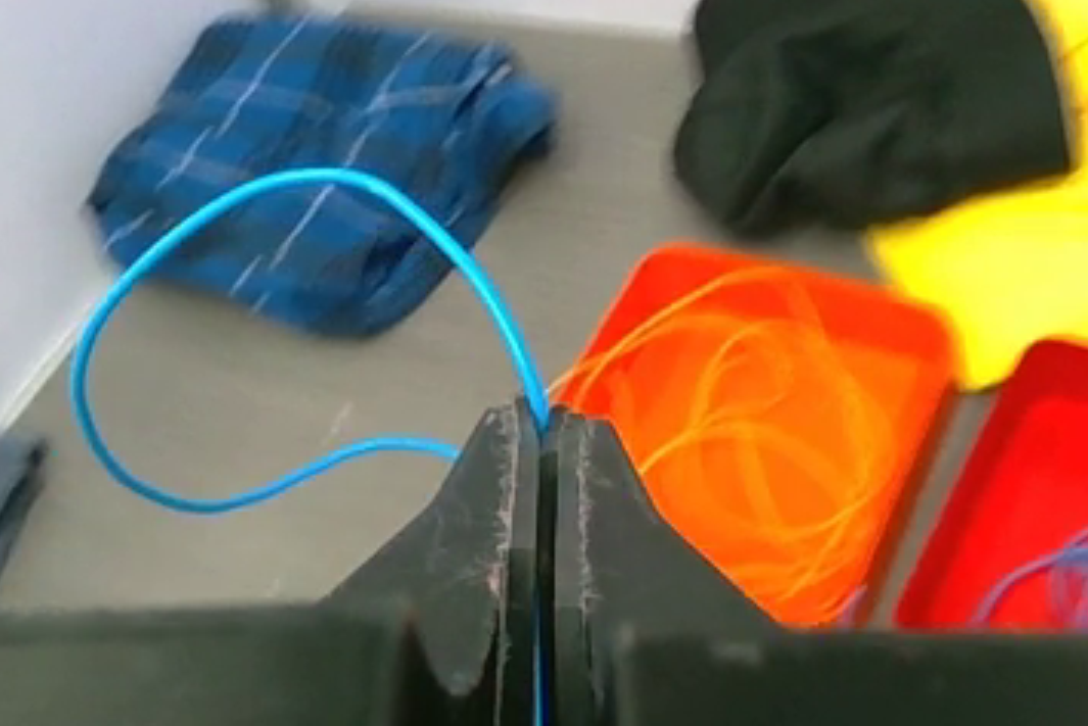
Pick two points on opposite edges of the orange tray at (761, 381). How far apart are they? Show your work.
True size: about 19.0 cm
Edge pixels: (586, 346), (914, 490)
Size in the image = sqrt((914 - 586)^2 + (490 - 346)^2) = 358 px
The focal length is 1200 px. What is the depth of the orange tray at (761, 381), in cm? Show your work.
Depth = focal length * true size / size in the image = 1200 * 19.0 / 358 = 63.7 cm
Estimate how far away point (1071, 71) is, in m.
0.617
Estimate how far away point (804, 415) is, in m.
0.656
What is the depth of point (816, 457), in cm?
63.6
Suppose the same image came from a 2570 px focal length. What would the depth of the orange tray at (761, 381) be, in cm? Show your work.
Depth = focal length * true size / size in the image = 2570 * 19.0 / 358 = 136.4 cm
